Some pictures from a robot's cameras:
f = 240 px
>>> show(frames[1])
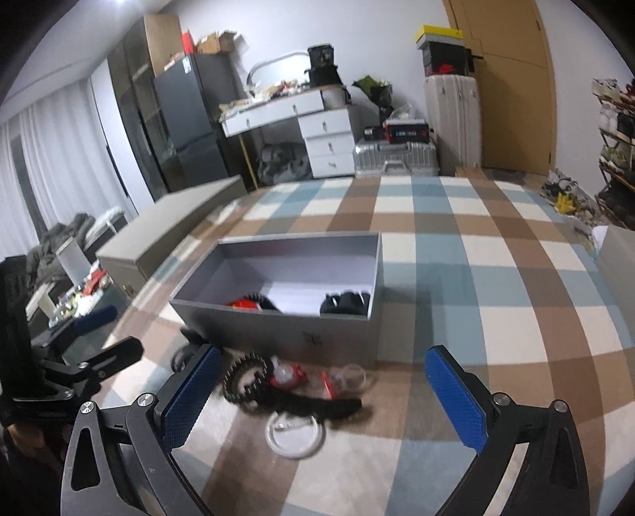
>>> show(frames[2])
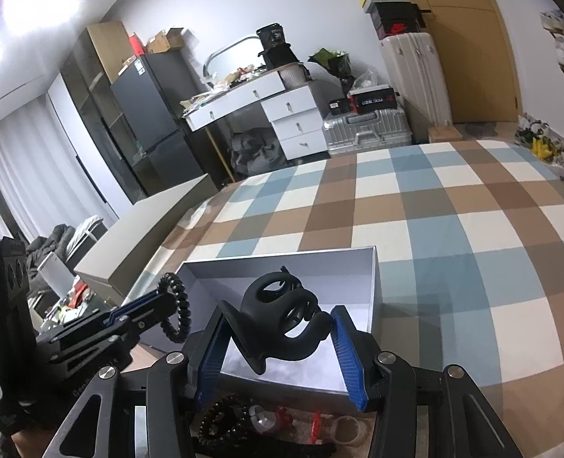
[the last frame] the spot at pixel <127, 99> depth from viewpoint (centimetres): 153.7
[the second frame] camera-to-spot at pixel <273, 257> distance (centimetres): 18.9
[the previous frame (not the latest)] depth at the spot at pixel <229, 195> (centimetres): 55.4
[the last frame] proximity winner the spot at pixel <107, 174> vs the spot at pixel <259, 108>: spot at pixel <259, 108>
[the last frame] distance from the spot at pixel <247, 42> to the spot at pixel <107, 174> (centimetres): 208.8
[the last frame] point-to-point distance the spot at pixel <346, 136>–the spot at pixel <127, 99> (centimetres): 179.7
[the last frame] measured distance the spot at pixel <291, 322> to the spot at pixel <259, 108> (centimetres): 209.7
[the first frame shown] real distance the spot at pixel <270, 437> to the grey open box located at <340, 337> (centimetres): 9.2
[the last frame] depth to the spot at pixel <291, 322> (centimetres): 10.6
